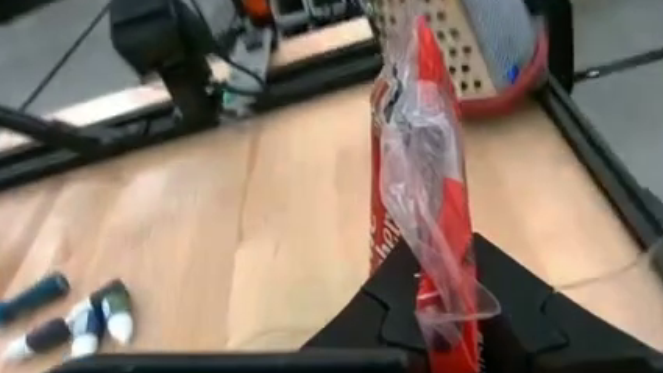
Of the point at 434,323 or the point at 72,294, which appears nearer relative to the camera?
the point at 434,323

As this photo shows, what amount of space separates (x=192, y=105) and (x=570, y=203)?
42.9 centimetres

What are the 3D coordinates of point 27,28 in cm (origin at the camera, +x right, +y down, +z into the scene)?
(-232.2, -121.9, 409.6)

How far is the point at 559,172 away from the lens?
0.39m

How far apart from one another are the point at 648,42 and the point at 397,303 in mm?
2117

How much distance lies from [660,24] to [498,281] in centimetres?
223.5

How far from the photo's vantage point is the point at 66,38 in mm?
3642

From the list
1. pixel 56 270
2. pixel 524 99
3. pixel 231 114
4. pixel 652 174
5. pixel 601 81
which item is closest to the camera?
pixel 524 99

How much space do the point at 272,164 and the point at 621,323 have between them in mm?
351

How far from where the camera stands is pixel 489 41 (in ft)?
1.32

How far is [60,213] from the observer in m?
0.59

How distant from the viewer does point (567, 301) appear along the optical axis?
6.9 cm

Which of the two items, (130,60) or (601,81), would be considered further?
(601,81)

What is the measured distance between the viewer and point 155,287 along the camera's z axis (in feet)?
1.48

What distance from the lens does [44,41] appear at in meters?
3.72

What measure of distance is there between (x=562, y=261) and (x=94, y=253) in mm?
424

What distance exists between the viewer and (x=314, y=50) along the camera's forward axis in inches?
25.83

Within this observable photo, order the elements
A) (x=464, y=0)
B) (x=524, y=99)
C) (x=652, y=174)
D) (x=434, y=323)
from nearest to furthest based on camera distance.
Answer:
(x=434, y=323) < (x=464, y=0) < (x=524, y=99) < (x=652, y=174)

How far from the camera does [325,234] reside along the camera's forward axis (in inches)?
16.83

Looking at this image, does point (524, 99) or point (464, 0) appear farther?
point (524, 99)

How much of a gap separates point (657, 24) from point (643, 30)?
70 millimetres

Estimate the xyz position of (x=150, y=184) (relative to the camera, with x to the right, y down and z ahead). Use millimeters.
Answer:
(-194, -3, 574)

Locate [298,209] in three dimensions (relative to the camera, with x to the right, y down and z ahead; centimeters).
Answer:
(-2.8, 2.1, 46.2)
